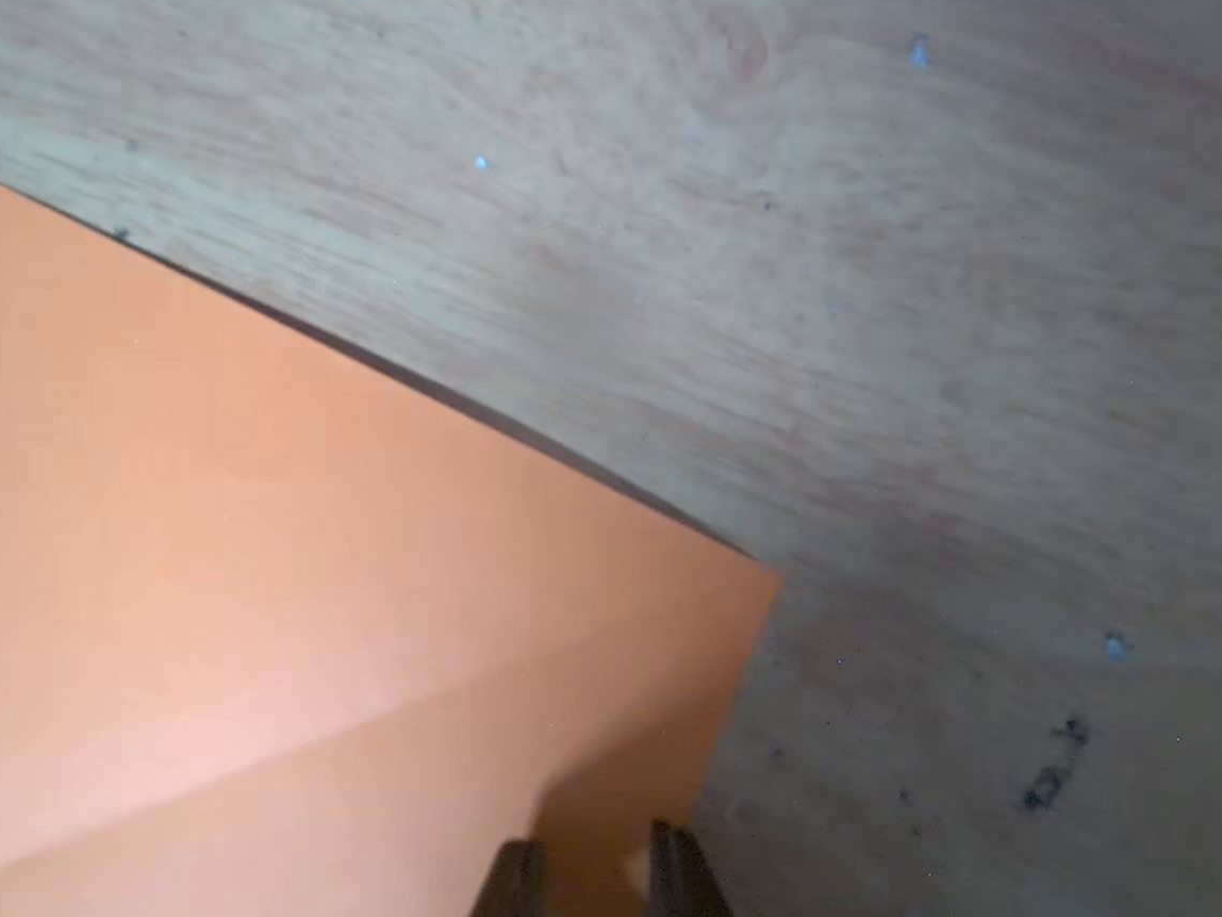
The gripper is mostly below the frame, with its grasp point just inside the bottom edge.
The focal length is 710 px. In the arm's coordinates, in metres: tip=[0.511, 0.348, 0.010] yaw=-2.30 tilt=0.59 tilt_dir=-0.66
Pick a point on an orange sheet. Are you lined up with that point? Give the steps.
Orange sheet: pixel (85, 654)
Going straight down, the gripper lands at: (581, 874)
Gap right in the image ≈ -0.071 m
Gap up in the image ≈ 0.026 m
Image right, in the arm's axes = (cos(yaw), sin(yaw)) = (cos(-2.30), sin(-2.30)) = (-0.666, -0.746)
Image up, in the arm's axes = (-sin(yaw), cos(yaw)) = (0.746, -0.666)
Move = gap right × image right + gap up × image up = -0.071 × (-0.666, -0.746) + 0.026 × (0.746, -0.666) = (0.067, 0.036) m
Goal = tip + move = (0.511, 0.348) + (0.067, 0.036) = (0.578, 0.384) m
Length of the move = √(0.067² + 0.036²) = 0.076 m
Lined up (within 0.02 m)? 0.076 ≥ 0.02, so no
